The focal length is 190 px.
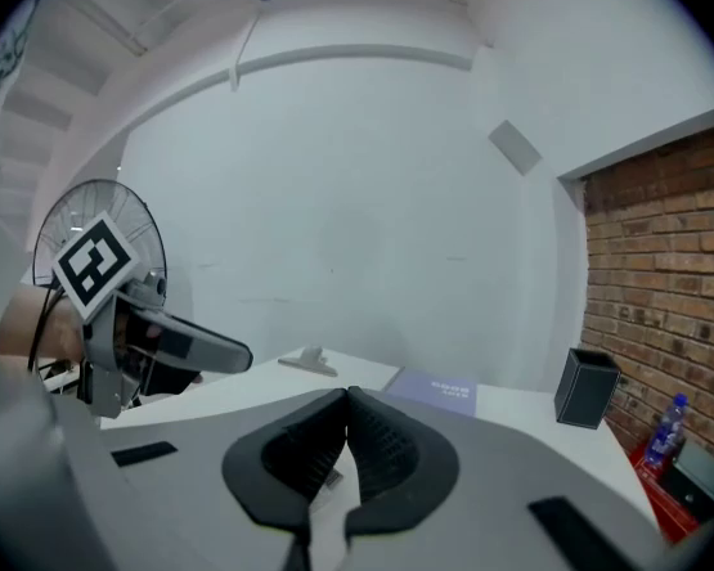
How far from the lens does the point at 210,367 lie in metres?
0.13

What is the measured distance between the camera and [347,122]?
0.74 metres

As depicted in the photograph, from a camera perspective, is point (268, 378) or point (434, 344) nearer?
point (268, 378)

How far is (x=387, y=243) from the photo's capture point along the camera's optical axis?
30.08 inches

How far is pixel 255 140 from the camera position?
74.3 centimetres

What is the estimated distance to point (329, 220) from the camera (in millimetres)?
762

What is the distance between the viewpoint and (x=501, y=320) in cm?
77.9

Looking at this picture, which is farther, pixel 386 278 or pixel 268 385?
pixel 386 278

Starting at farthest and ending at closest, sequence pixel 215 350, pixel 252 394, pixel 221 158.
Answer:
1. pixel 221 158
2. pixel 252 394
3. pixel 215 350

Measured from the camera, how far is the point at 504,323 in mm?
780

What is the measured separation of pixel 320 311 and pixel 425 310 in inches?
16.81

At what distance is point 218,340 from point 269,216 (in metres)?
0.76

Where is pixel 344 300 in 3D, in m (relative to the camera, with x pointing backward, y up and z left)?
(-0.775, -0.060, 0.051)

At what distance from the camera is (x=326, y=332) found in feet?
2.57

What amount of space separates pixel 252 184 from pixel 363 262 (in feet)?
2.03

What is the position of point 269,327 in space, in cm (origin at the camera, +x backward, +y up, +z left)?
(-78.7, -18.3, 38.0)

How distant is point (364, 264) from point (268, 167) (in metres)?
0.62

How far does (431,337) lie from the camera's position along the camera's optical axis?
0.78m

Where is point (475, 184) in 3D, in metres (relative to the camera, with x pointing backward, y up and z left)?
(-0.750, 0.451, -0.533)

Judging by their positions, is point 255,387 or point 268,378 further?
point 268,378

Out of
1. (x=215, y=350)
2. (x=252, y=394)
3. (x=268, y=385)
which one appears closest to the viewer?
(x=215, y=350)

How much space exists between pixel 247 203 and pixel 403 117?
2.689 ft

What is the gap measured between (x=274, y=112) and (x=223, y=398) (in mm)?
1192
